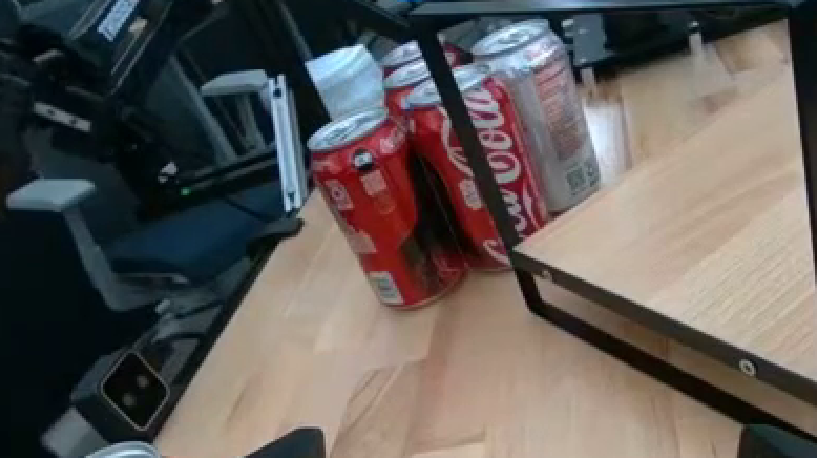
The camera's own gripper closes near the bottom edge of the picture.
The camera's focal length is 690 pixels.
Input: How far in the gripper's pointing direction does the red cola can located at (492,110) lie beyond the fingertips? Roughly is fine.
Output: Roughly 0.34 meters ahead of the tips.
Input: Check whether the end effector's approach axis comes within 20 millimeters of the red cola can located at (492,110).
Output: No
